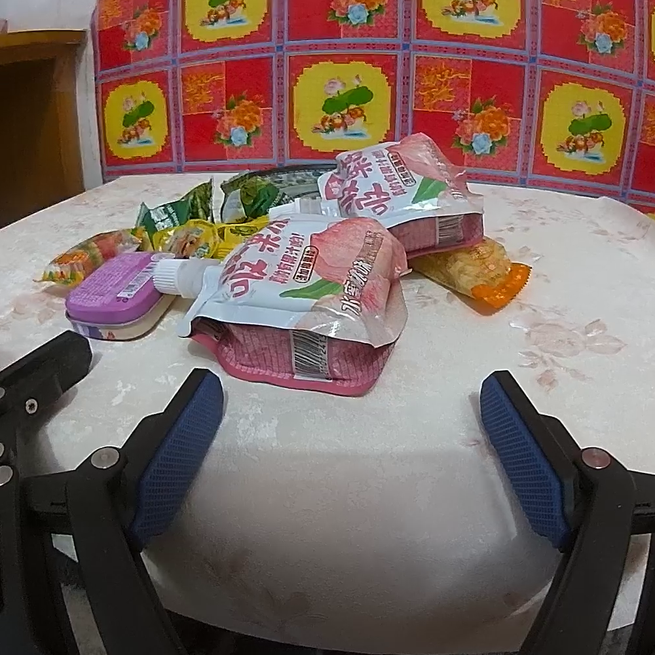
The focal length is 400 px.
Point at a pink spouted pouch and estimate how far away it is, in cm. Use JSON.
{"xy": [405, 185], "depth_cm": 18.1}
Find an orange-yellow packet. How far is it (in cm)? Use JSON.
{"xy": [482, 271], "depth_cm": 18.4}
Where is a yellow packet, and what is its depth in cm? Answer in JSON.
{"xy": [202, 239], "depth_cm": 19.7}
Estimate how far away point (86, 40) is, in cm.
43.0
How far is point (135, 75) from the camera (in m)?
0.452
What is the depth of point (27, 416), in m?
0.088
